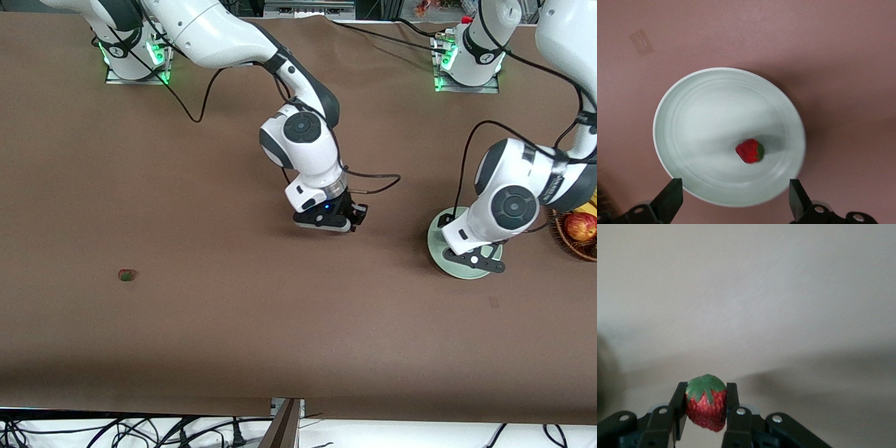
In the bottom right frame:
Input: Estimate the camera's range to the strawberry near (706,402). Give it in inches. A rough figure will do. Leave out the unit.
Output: 5
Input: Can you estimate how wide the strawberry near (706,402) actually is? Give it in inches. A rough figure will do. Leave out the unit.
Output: 1
